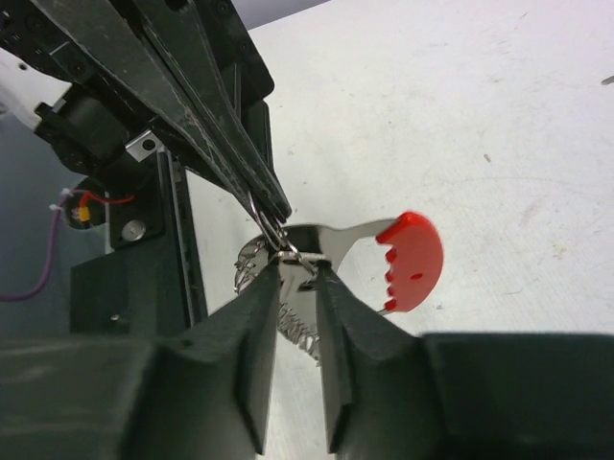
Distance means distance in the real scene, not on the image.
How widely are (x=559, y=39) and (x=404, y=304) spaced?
1.644 ft

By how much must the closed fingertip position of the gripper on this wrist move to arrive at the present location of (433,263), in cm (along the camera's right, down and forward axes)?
(6.1, -0.3, 2.3)

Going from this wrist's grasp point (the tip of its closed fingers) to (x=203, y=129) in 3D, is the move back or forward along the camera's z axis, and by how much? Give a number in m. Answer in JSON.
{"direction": "back", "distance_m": 0.020}

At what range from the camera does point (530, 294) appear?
34.5cm

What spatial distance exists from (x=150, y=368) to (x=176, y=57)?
12.0 centimetres

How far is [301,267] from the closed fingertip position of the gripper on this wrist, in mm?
5

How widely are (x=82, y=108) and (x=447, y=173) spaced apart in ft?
1.277

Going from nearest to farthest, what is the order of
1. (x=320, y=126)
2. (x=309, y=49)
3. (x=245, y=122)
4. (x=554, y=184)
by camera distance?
(x=245, y=122), (x=554, y=184), (x=320, y=126), (x=309, y=49)

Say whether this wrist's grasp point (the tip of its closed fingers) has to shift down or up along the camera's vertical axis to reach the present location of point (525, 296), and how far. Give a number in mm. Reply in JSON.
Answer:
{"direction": "down", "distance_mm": 44}

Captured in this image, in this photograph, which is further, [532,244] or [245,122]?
[532,244]

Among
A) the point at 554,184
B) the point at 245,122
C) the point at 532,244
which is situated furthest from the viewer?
the point at 554,184

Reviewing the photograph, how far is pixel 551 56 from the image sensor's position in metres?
0.474

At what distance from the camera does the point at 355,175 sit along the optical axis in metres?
0.446

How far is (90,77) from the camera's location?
0.151 meters

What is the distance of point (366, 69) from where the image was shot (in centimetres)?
52.8

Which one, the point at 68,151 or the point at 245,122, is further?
the point at 68,151

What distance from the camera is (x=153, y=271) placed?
0.435 m

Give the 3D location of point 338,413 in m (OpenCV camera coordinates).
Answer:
(0.007, 0.038, 0.076)

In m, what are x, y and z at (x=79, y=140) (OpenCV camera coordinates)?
(-0.226, -0.089, 0.375)

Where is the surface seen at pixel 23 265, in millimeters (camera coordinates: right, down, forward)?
(-359, 48, 477)

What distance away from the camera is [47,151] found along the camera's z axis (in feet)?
1.885

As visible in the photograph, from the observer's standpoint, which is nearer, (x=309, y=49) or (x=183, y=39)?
(x=183, y=39)

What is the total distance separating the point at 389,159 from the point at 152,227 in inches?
11.65

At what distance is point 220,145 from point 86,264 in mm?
409

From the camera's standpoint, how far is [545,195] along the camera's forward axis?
1.272 feet

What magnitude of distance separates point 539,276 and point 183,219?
0.393 metres

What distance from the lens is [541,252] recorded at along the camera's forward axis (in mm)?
361
